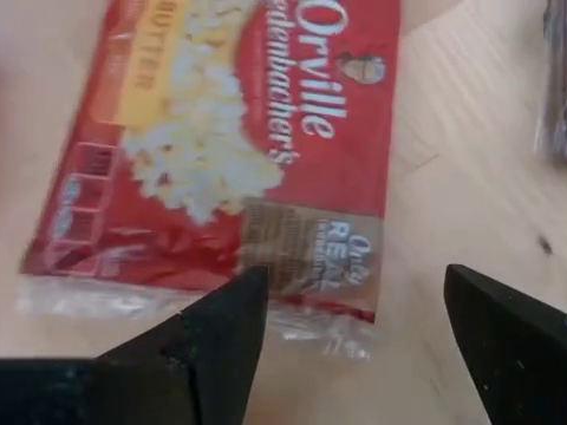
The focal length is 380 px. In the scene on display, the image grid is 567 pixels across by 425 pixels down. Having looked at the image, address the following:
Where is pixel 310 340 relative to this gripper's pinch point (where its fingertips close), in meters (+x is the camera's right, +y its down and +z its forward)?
(-0.012, 0.021, 0.011)

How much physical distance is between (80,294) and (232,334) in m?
0.070

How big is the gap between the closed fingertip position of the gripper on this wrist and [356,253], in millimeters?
8

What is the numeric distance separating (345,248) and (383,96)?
51 mm

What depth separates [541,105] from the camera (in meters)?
0.130

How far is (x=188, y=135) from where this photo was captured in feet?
0.394

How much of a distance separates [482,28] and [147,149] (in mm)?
128

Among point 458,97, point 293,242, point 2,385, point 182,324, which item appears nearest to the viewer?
point 2,385

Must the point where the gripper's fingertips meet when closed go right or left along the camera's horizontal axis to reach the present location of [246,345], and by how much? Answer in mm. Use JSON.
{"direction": "left", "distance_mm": 29}

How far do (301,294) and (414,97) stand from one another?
8.1 centimetres

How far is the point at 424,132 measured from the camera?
5.15 inches

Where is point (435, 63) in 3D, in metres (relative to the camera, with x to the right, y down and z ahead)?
(0.056, -0.055, 0.136)

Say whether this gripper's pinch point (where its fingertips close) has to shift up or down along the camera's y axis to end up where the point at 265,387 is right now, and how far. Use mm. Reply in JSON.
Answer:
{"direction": "down", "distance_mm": 34}

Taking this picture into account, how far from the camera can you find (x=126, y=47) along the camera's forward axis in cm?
13.1

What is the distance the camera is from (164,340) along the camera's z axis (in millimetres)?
65

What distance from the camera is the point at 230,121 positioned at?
0.394ft

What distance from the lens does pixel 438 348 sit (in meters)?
0.115

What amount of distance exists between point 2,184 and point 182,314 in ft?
0.332

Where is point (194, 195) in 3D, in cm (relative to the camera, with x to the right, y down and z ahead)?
(-2.6, -0.5, 11.5)

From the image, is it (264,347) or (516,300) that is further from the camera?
(264,347)

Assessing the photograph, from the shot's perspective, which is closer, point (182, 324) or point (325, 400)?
point (182, 324)

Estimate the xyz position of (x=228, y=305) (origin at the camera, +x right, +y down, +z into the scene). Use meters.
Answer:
(-0.011, 0.019, 0.080)

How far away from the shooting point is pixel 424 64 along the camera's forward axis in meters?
0.137

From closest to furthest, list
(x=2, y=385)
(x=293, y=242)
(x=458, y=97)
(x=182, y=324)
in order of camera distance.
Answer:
(x=2, y=385)
(x=182, y=324)
(x=293, y=242)
(x=458, y=97)

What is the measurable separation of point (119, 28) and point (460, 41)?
0.121m

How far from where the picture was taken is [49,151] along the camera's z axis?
13.9 cm

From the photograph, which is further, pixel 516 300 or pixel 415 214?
pixel 415 214
